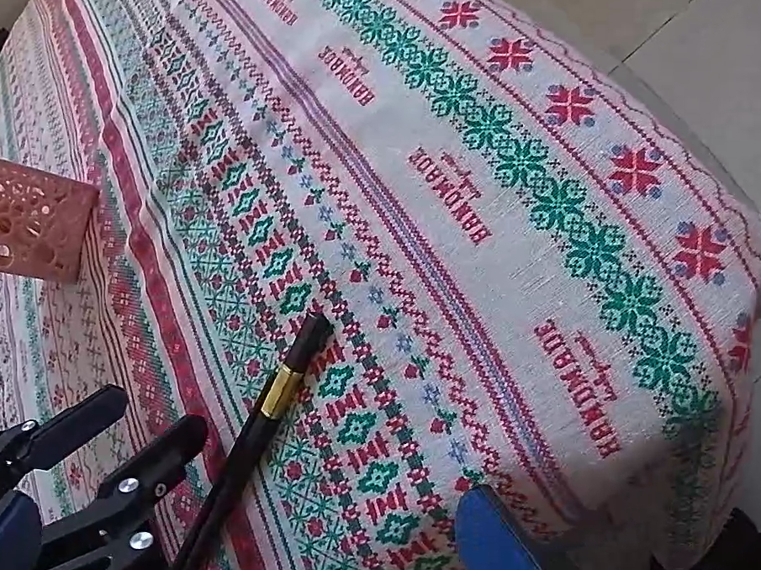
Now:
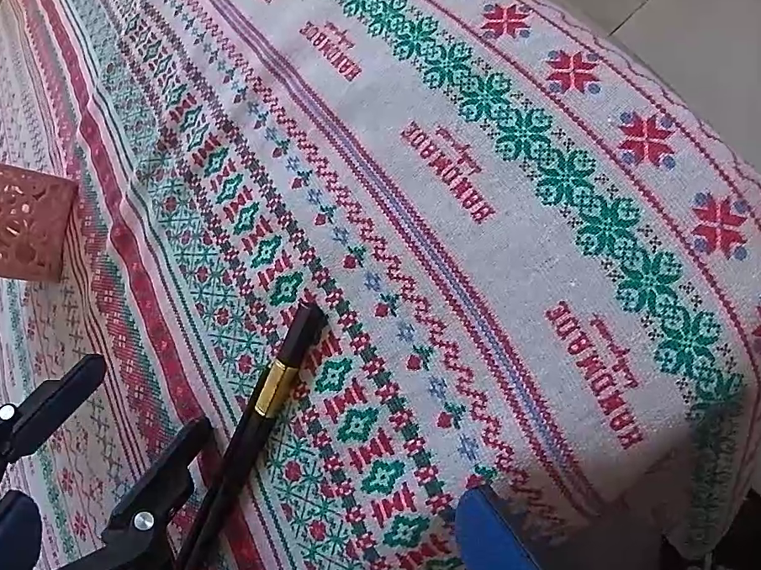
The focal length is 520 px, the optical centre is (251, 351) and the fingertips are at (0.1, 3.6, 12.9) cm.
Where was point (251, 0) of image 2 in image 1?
[272, 21]
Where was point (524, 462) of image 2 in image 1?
[509, 467]
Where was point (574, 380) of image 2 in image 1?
[558, 392]
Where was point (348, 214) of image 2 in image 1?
[356, 231]
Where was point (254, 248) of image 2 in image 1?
[267, 260]
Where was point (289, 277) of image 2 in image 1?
[299, 287]
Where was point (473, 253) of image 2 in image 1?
[470, 272]
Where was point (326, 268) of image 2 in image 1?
[334, 281]
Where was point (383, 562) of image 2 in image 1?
[375, 558]
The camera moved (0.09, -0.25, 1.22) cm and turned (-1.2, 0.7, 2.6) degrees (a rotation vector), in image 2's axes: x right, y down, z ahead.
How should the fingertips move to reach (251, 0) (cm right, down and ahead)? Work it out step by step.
In image 1: (272, 21)
Lens distortion: too large to triangulate
Depth by eye ≈ 20.2 cm
Right of the camera ≈ 0.0 cm
Down from the camera ≈ -16.4 cm
Offset = (right, down, depth) − fingertips = (0.0, -16.4, 20.2) − (0.1, 3.6, 12.9) = (-0.1, -20.0, 7.3) cm
Between the fingers? no
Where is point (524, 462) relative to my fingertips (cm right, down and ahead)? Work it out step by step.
In image 1: (509, 467)
Lens distortion: too large to triangulate
Depth by eye ≈ 12.2 cm
Right of the camera ≈ 7.2 cm
Down from the camera ≈ 3.0 cm
Offset = (right, down, depth) − fingertips = (7.2, 3.0, 12.2) − (0.1, 3.6, 12.9) = (7.1, -0.6, -0.7) cm
Between the fingers? no
